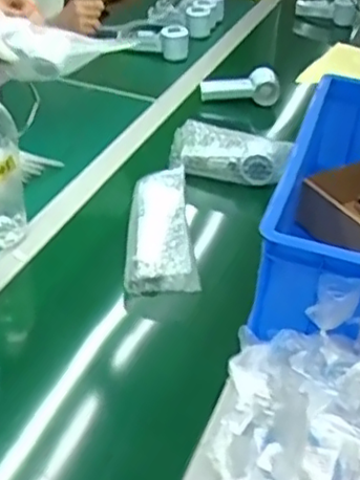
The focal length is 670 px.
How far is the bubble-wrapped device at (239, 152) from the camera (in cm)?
109.7
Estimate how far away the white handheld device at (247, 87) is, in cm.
134.5
